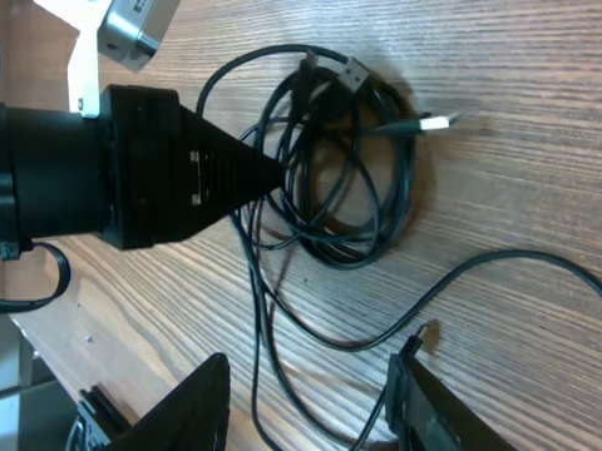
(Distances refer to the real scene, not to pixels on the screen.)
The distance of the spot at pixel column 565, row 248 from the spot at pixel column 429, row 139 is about 7.9 cm.
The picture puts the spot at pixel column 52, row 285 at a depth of 57.6 cm.
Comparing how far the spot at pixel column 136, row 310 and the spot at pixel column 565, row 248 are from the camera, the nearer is the spot at pixel column 565, row 248.
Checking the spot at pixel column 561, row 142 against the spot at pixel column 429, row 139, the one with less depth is the spot at pixel column 561, row 142.
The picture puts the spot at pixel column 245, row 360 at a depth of 30.4 cm.
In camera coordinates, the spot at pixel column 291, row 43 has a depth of 26.0 cm.
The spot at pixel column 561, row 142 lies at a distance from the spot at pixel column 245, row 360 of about 24.5 cm.
